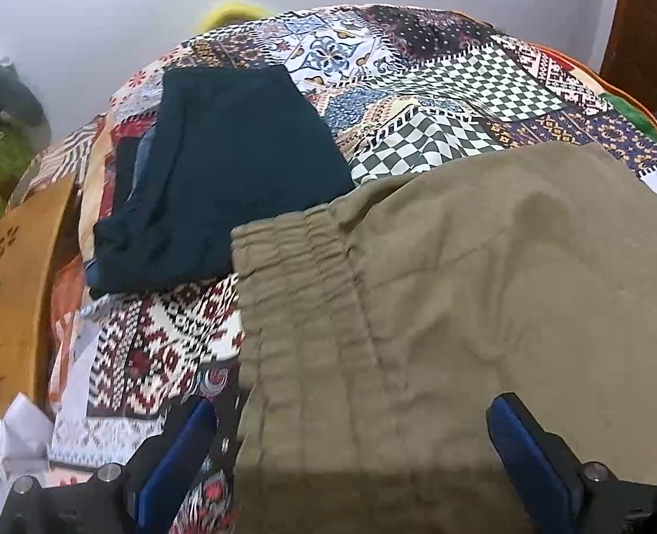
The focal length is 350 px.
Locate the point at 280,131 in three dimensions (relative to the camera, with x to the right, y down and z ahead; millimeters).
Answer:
(-53, -147, 360)

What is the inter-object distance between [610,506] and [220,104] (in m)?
0.463

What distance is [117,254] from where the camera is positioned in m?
0.269

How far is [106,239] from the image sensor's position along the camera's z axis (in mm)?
274

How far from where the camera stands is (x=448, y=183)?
17.9cm

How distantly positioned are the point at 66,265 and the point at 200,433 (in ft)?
1.678

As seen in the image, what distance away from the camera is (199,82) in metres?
0.391

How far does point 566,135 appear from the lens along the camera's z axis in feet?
1.132

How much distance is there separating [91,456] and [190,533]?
0.466ft

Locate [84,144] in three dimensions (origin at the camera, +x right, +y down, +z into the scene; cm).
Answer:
(-57.6, -30.2, 64.6)

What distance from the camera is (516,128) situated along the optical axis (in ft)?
1.214

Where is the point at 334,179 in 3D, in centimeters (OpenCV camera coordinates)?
(0.5, -7.2, 28.6)

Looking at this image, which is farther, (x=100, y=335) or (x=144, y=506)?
(x=100, y=335)

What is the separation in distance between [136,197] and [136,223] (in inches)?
1.54

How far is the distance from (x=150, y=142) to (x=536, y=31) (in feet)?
6.694

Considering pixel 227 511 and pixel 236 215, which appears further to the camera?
pixel 236 215

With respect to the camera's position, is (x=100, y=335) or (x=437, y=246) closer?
(x=437, y=246)

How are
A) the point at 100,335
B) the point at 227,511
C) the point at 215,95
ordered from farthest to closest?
the point at 215,95 → the point at 100,335 → the point at 227,511

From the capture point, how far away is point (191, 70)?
1.309 ft

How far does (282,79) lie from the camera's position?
42.7cm

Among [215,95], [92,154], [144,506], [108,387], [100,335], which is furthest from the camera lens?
[92,154]

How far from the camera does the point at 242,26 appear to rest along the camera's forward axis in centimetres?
57.1

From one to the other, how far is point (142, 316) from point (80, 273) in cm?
24.7
